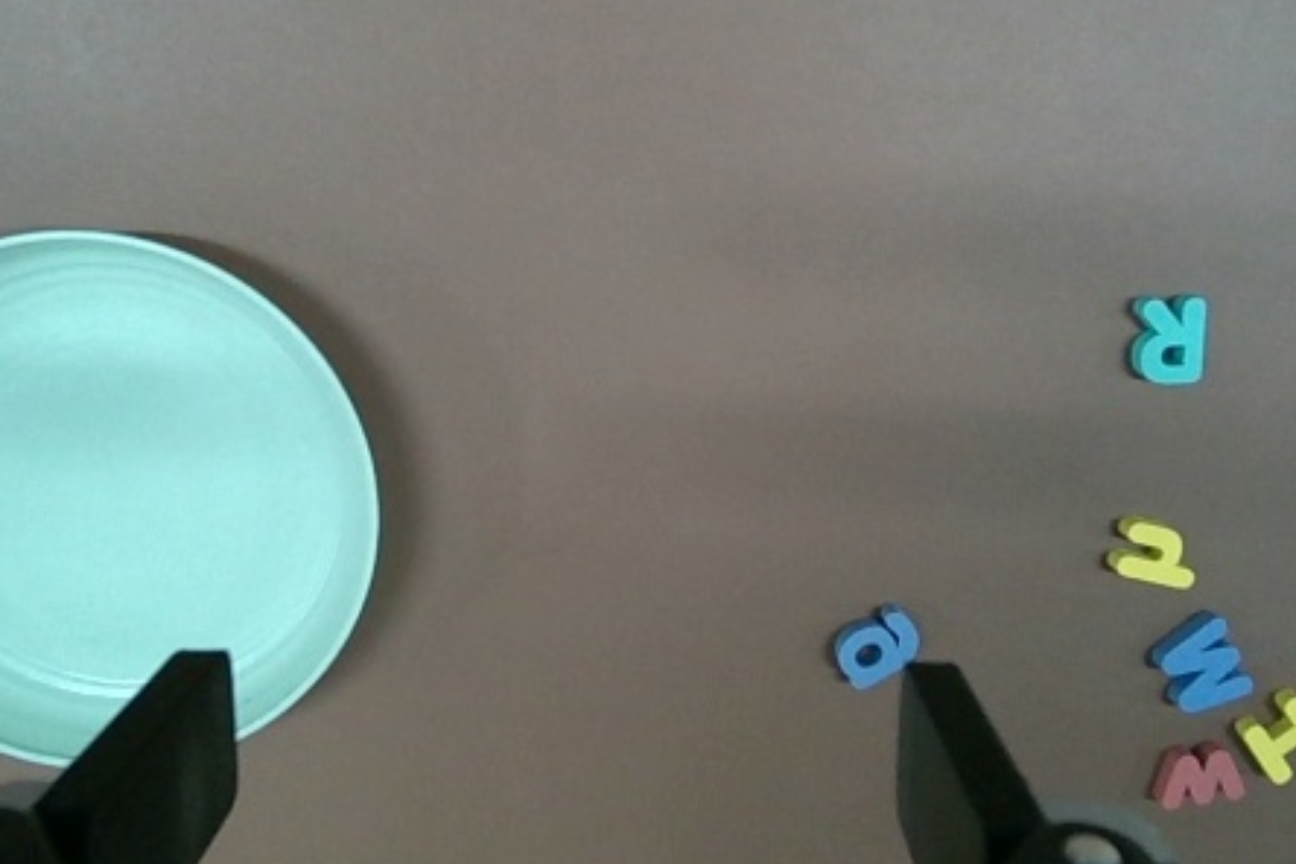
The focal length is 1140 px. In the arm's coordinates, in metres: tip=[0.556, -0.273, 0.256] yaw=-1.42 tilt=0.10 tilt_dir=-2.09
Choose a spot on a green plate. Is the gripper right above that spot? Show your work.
Green plate: at (89, 462)
Going straight down, the gripper lands at: (556, 350)
Gap right in the image ≈ -0.172 m
Gap up in the image ≈ -0.037 m
Image right, in the arm's axes = (cos(yaw), sin(yaw)) = (cos(-1.42), sin(-1.42)) = (0.150, -0.989)
Image up, in the arm's axes = (-sin(yaw), cos(yaw)) = (0.989, 0.150)
Move = gap right * image right + gap up * image up = -0.172 * (0.150, -0.989) + (-0.037) * (0.989, 0.150) = (-0.062, 0.165) m
New position = tip + move = (0.556, -0.273) + (-0.062, 0.165) = (0.494, -0.108) m
Distance to move = sqrt((-0.062)^2 + 0.165^2) = 0.176 m
Lined up (within 0.02 m)? 0.176 >= 0.02, so no
